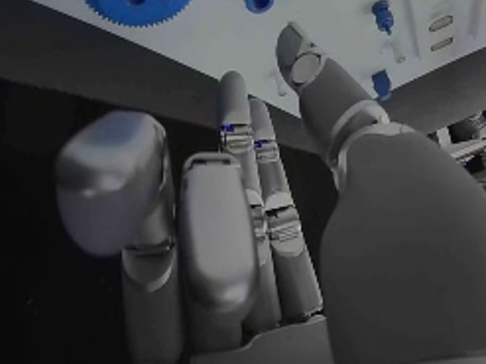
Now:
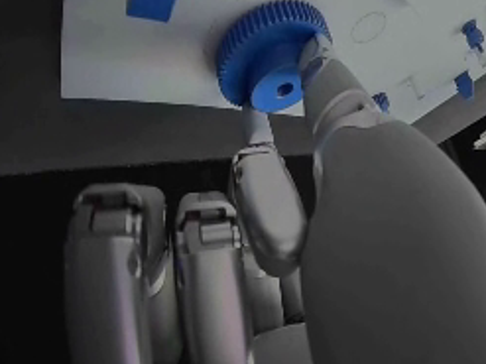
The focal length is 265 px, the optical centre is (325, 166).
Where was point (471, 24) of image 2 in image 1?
[381, 4]
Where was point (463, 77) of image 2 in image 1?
[381, 76]
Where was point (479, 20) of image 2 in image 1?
[391, 3]
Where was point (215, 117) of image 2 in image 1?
[96, 40]
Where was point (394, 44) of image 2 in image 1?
out of view
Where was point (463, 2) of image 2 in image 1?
out of view
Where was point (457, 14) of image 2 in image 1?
out of view
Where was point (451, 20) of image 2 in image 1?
out of view
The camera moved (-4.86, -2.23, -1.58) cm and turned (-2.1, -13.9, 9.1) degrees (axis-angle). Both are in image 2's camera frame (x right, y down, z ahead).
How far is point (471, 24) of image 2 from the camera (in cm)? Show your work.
Same point in image 1: (381, 4)
Lens distortion: too large to triangulate
Depth by eye ~ 17.8 cm
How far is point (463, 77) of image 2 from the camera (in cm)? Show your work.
Same point in image 1: (381, 76)
Lens distortion: too large to triangulate
Depth by eye ~ 27.5 cm
